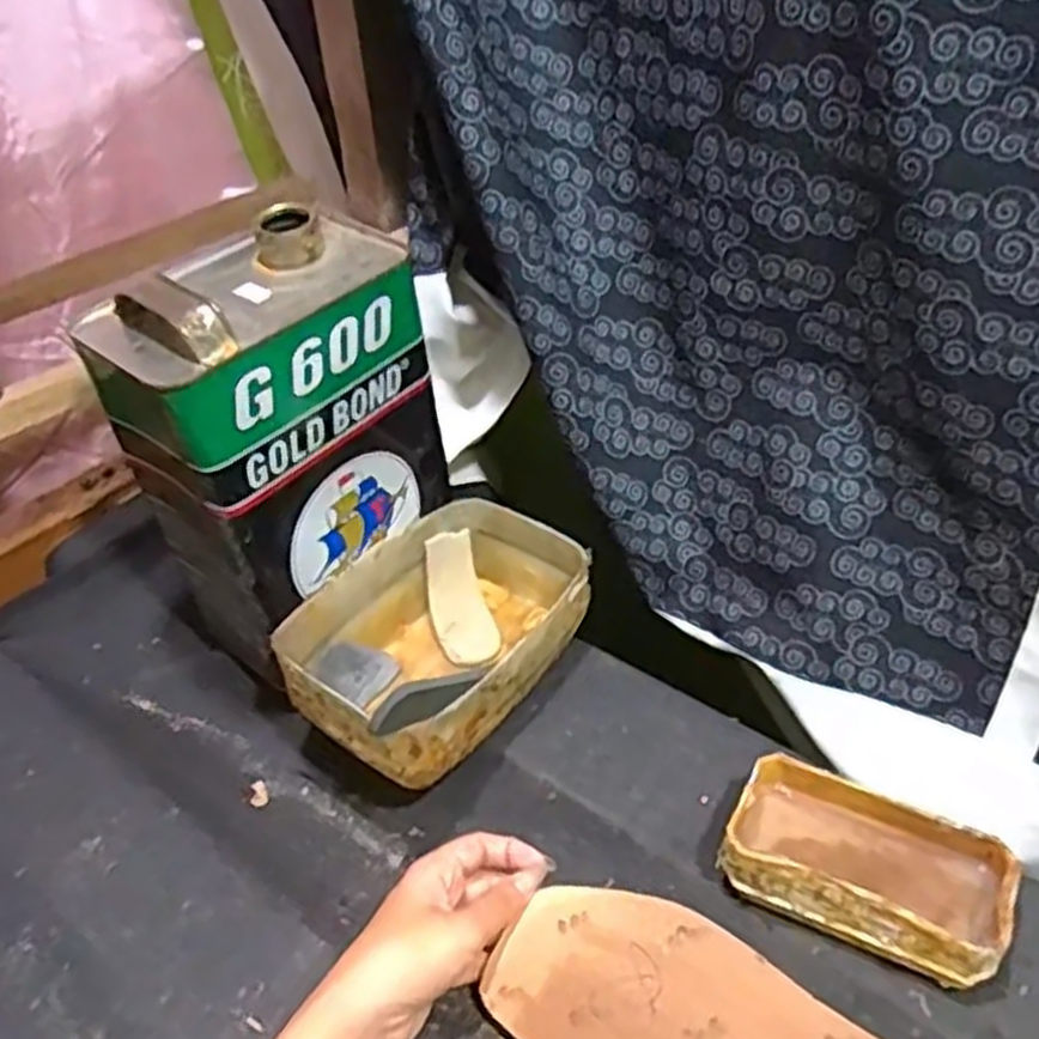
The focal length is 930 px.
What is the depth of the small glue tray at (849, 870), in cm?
45.5
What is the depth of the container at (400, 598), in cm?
56.9
